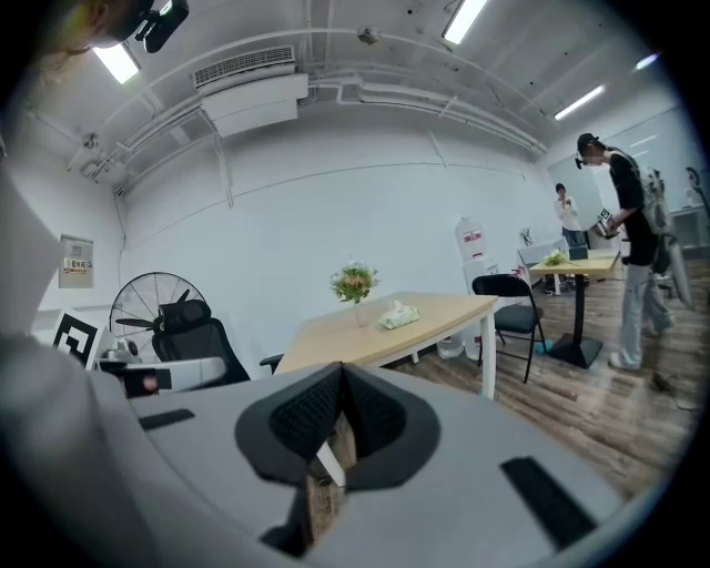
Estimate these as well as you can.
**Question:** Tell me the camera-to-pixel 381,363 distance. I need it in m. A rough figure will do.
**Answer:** 0.5

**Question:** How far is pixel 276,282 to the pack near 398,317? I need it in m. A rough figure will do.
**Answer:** 1.1

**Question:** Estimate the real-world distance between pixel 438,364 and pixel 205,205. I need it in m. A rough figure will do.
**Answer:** 2.8

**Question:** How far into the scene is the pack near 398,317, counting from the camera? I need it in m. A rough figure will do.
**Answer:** 0.7

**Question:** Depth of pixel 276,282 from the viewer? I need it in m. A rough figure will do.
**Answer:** 1.4

